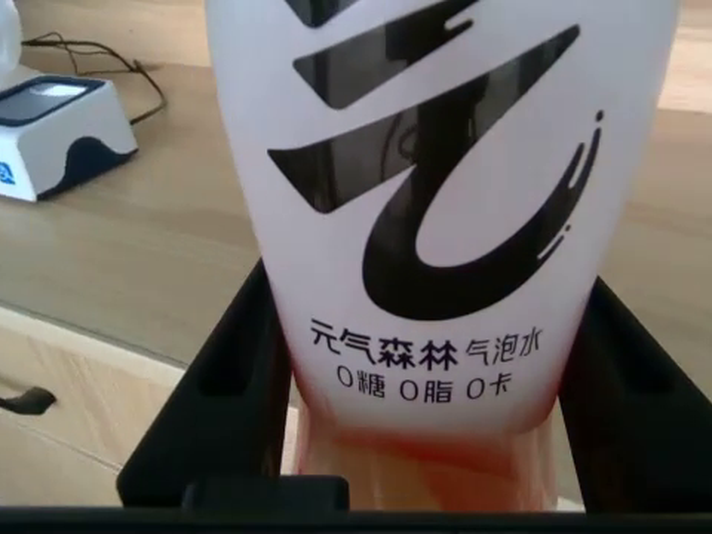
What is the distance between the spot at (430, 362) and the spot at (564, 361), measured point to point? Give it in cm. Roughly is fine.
Approximately 3 centimeters
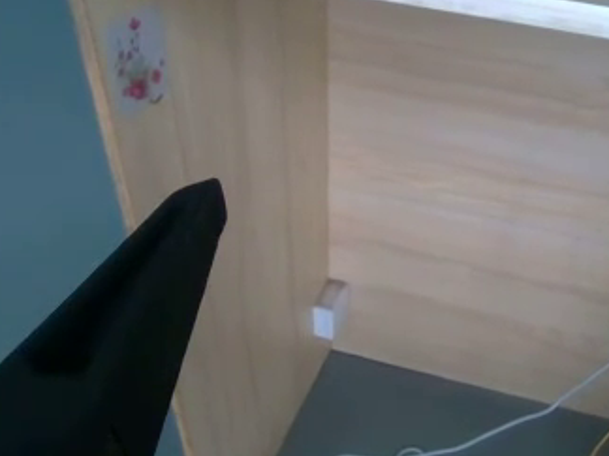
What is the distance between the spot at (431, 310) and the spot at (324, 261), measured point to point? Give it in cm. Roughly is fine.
Approximately 21 centimeters
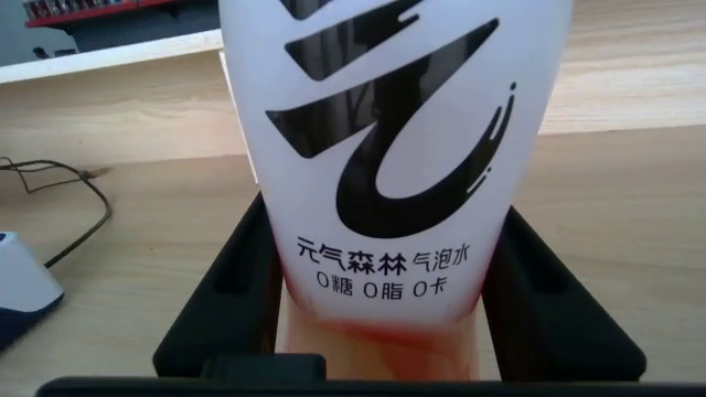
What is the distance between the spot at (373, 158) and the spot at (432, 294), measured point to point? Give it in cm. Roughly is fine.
Approximately 4 centimeters
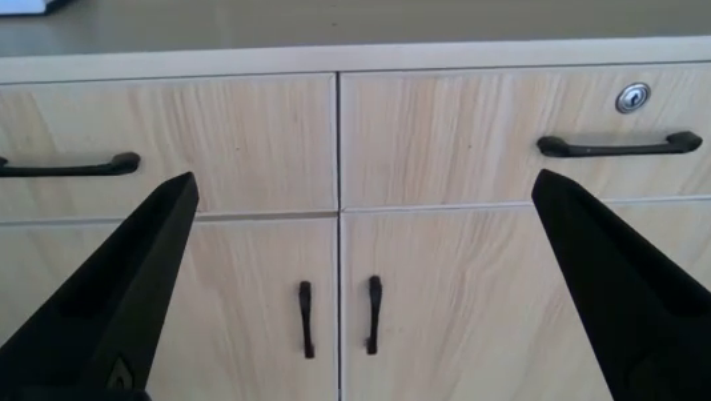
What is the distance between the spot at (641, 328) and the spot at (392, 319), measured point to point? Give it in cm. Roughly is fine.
Approximately 49 centimeters
